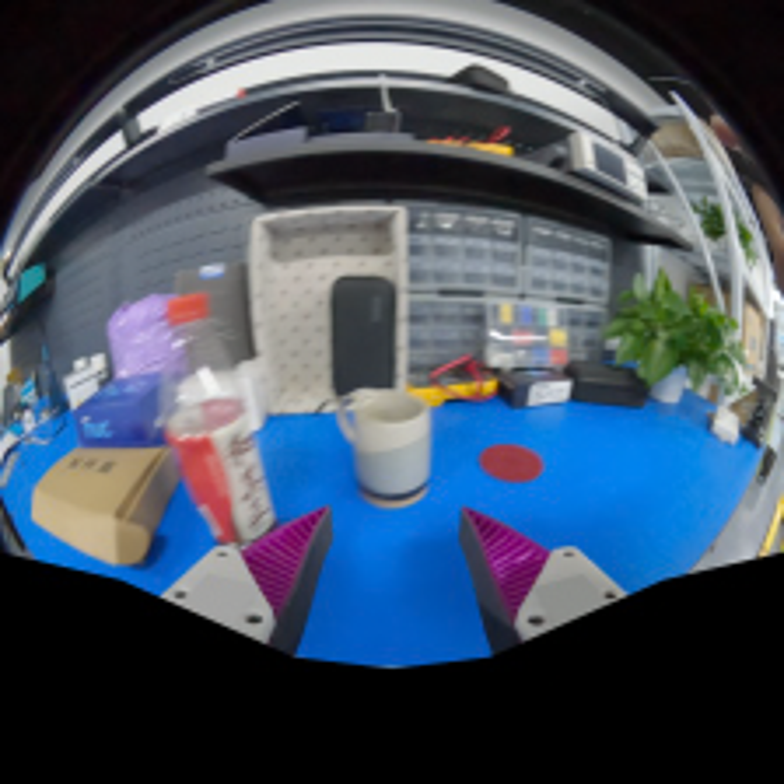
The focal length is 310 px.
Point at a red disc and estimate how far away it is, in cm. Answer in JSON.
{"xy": [512, 460], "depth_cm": 38.8}
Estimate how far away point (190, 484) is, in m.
0.172
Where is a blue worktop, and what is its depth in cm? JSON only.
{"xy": [614, 491], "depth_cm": 29.7}
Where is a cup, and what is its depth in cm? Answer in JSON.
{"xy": [390, 446], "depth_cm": 28.4}
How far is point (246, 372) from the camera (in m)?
0.461
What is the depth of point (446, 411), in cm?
54.0
